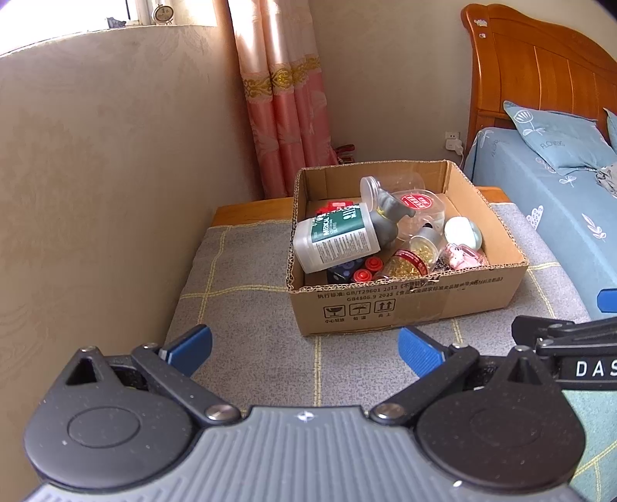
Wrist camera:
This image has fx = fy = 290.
If you measured straight from the cardboard box seen at (409, 305) to the beige wall seen at (96, 192) with a ruler, what would you get? Round it.

13 inches

If you measured straight from the grey checked mat seen at (247, 309) to the red label seen at (422, 206) with a ruler, what would you get? Round it.

10 inches

If you measured straight from the spot at pixel (471, 138) to the green label seen at (334, 237) with a ruler, what would you get? Round it.

49 inches

If you measured straight from the spot at pixel (164, 184) to the mint-green round case seen at (463, 233) with a ruler, what would you get? Round it.

16 inches

If you measured straight from the spot at pixel (332, 105) to the spot at pixel (454, 175) with a ruler, what would you get? Round it.

40 inches

If you measured straight from the spot at pixel (313, 299) to the spot at pixel (64, 228) with a ruler, what would you get? Round it.

9 inches

Please identify which of the red label seen at (422, 206) and the spot at pixel (366, 223) is nearest the camera.

the spot at pixel (366, 223)

Is distance camera to the spot at pixel (313, 299) smaller than 20 inches? Reply YES or NO.

YES

